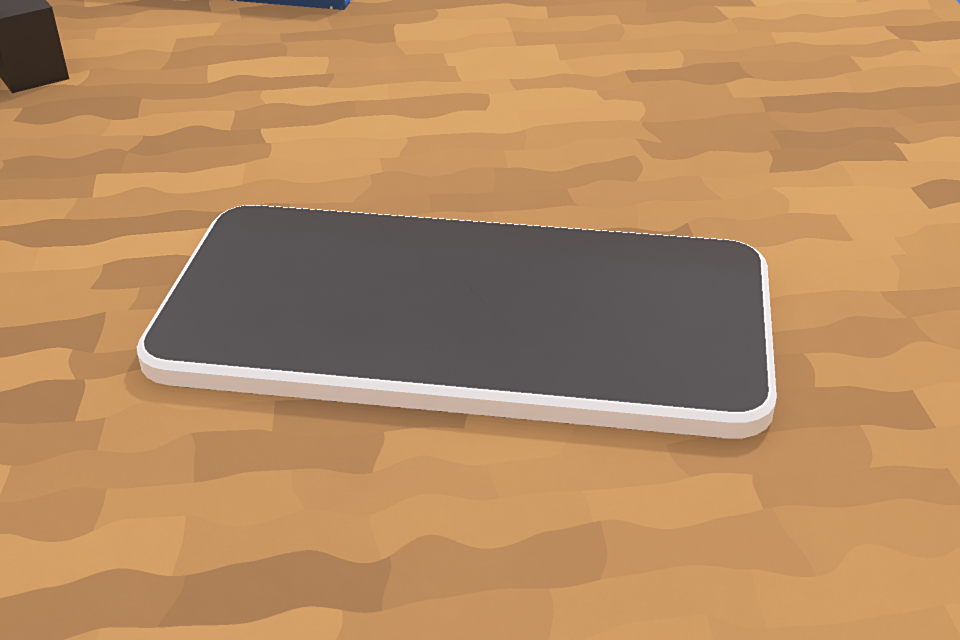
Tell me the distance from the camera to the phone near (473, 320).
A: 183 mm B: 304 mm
B: 304 mm
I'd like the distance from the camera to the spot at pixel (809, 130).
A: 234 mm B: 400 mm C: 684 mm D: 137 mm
B: 400 mm
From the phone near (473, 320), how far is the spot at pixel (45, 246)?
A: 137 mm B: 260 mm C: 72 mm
A: 137 mm
